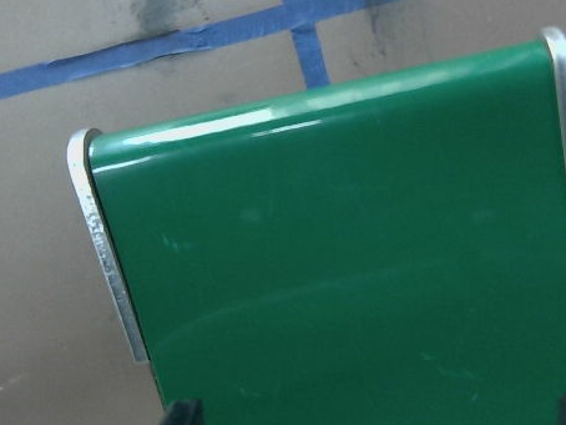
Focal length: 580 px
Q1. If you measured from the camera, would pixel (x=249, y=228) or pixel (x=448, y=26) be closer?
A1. Pixel (x=249, y=228).

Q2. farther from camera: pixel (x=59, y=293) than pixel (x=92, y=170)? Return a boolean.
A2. True

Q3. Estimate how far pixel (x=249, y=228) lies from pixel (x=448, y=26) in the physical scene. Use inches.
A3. 4.8 in.

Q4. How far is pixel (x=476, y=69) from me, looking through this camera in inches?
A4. 6.8 in.

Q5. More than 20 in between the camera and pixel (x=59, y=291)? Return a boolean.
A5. False

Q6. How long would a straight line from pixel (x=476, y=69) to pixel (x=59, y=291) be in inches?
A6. 8.5 in.

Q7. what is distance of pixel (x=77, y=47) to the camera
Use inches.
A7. 10.0 in.

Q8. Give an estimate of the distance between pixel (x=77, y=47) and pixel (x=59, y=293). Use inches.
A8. 4.5 in.

